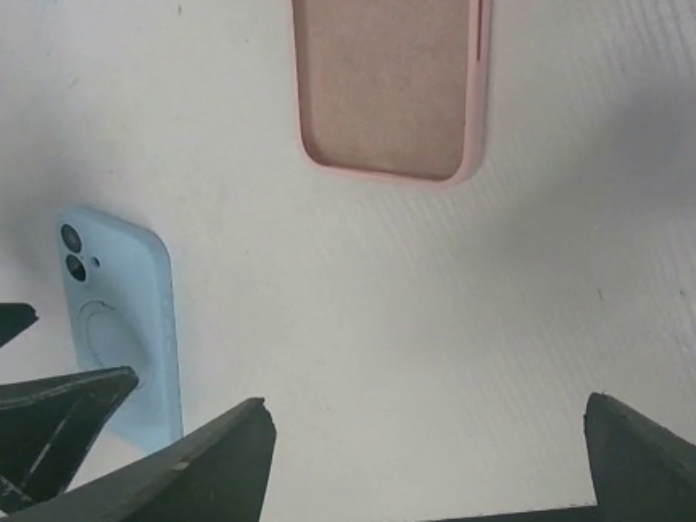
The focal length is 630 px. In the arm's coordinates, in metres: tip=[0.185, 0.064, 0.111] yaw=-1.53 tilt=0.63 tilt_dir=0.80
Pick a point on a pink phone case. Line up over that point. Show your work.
Pink phone case: pixel (390, 10)
Spot straight below the gripper: (555, 275)
Error right in the image ≈ -0.064 m
Error up in the image ≈ 0.089 m
Image right, in the arm's axes = (cos(yaw), sin(yaw)) = (cos(-1.53), sin(-1.53)) = (0.041, -0.999)
Image up, in the arm's axes = (-sin(yaw), cos(yaw)) = (0.999, 0.041)
Move = error right · image right + error up · image up = -0.064 · (0.041, -0.999) + 0.089 · (0.999, 0.041) = (0.086, 0.068) m
New position = tip + move = (0.185, 0.064) + (0.086, 0.068) = (0.271, 0.132) m
Distance to move = √(0.086² + 0.068²) = 0.110 m
Lined up already (within 0.02 m)? 0.110 ≥ 0.02, so no
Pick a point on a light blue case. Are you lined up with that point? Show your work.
Light blue case: pixel (121, 306)
Spot straight below the gripper: (555, 275)
Error right in the image ≈ -0.235 m
Error up in the image ≈ -0.052 m
Image right, in the arm's axes = (cos(yaw), sin(yaw)) = (cos(-1.53), sin(-1.53)) = (0.041, -0.999)
Image up, in the arm's axes = (-sin(yaw), cos(yaw)) = (0.999, 0.041)
Move = error right · image right + error up · image up = -0.235 · (0.041, -0.999) + (-0.052) · (0.999, 0.041) = (-0.062, 0.233) m
New position = tip + move = (0.185, 0.064) + (-0.062, 0.233) = (0.123, 0.297) m
Distance to move = √((-0.062)² + 0.233²) = 0.241 m
Lined up (within 0.02 m)? 0.241 ≥ 0.02, so no
